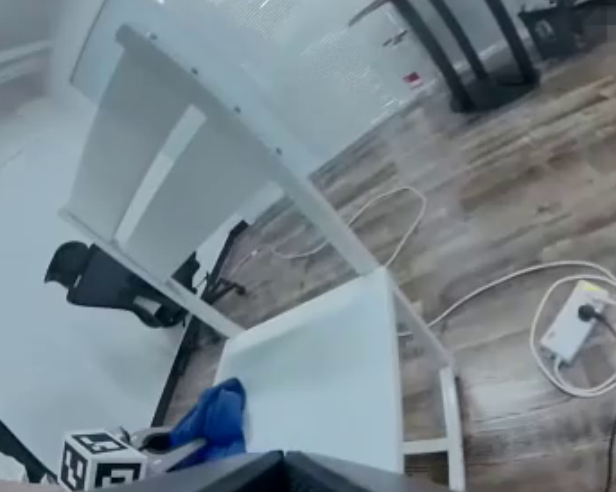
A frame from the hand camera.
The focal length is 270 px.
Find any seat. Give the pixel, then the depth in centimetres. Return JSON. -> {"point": [334, 369], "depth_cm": 31.5}
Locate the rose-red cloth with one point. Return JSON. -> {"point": null}
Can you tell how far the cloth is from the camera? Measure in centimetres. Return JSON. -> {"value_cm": 33.9}
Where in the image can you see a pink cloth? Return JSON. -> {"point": null}
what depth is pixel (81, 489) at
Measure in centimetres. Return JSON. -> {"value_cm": 14.8}
